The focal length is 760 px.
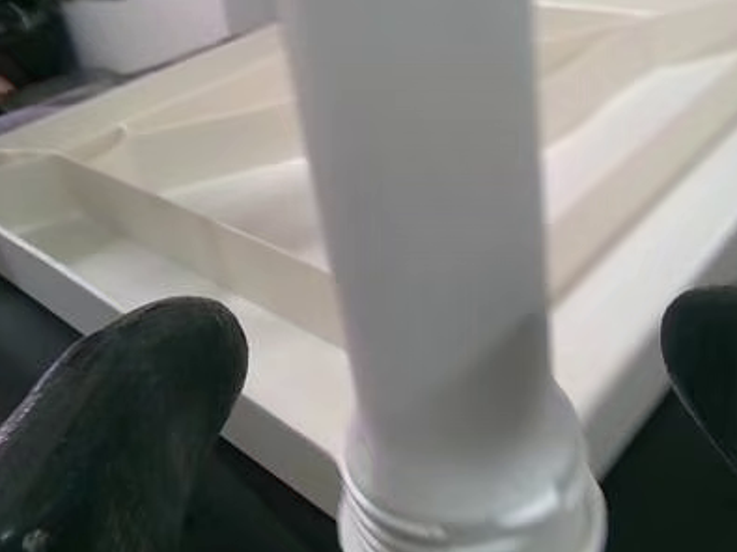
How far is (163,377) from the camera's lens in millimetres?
79

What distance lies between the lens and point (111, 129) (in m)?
0.39

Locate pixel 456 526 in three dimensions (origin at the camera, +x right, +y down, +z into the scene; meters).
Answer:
(0.014, 0.039, 0.119)

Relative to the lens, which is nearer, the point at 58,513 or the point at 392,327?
the point at 58,513

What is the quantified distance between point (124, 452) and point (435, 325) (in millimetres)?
45

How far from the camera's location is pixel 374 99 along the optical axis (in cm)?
8.6

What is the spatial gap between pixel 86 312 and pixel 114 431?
0.736 feet

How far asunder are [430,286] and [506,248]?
1.1cm

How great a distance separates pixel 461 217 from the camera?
9.2 centimetres

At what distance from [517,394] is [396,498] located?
28 mm

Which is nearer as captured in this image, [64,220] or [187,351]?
[187,351]

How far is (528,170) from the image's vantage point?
94mm

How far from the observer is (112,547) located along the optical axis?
2.63 inches

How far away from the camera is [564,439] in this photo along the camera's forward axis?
12.2 cm

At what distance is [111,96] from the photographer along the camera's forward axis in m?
0.40

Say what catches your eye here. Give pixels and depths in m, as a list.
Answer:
- leg (415, 140): 0.088 m

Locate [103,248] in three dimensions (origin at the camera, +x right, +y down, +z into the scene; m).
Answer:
(-0.122, -0.013, 0.352)
